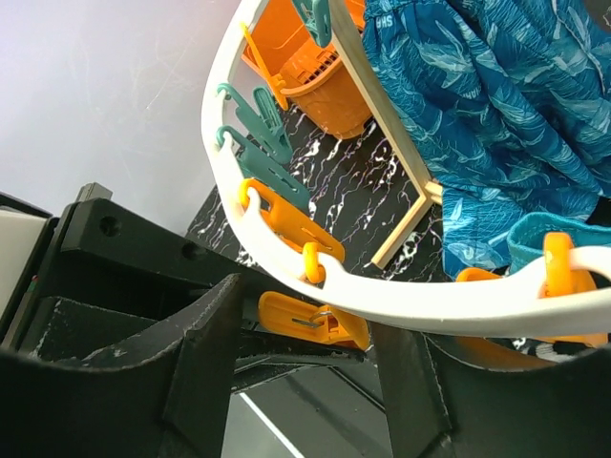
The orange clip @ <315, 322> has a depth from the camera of one hundred seventy-seven millimetres.
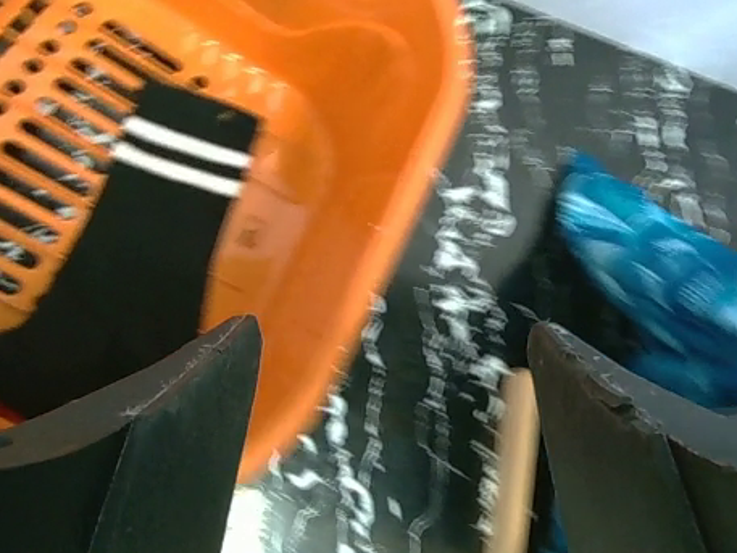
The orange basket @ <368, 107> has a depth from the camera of three hundred fifty-two millimetres.
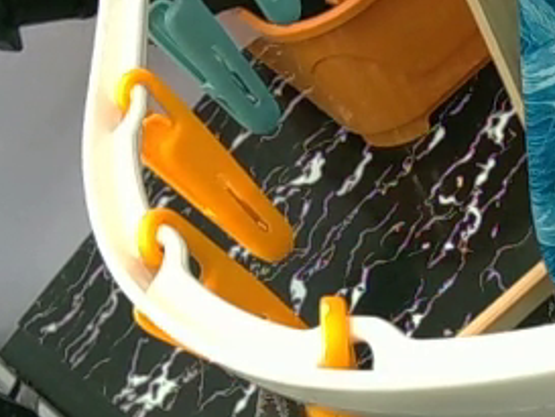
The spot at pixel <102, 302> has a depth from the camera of eight hundred twenty-nine millimetres.
